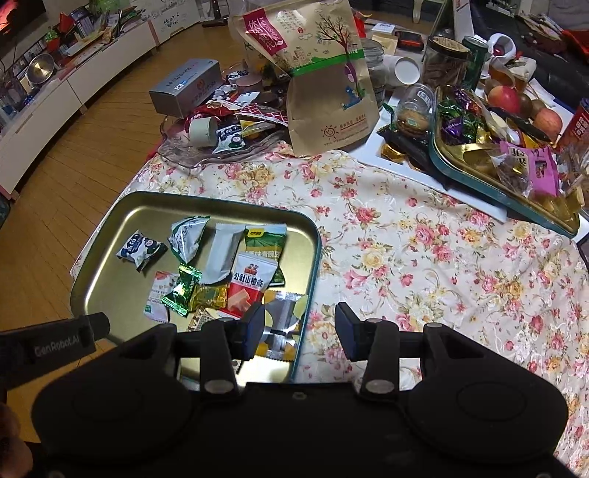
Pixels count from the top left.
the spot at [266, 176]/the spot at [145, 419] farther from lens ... The spot at [266, 176]
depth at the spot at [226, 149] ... 15 inches
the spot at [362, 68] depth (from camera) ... 14 inches
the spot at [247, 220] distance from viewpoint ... 13 inches
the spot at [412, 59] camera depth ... 14 inches
